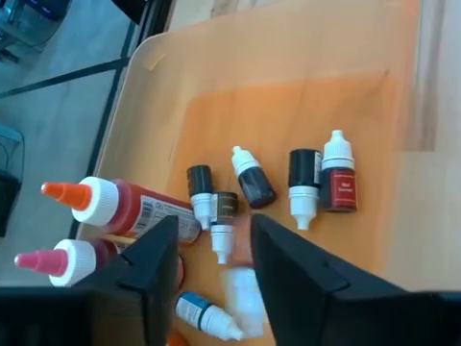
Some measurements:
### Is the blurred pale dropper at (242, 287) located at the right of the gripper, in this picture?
yep

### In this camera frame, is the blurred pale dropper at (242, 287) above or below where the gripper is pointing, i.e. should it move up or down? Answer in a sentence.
Pointing the TCP at the blurred pale dropper at (242, 287) means moving it in the image down.

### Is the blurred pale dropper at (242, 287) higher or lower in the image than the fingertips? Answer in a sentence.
In the image, the blurred pale dropper at (242, 287) appears lower than the fingertips.

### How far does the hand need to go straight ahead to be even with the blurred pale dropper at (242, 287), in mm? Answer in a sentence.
The forward offset of the blurred pale dropper at (242, 287) from the gripper's fingertips along the gripper's pointing direction is 70 mm.

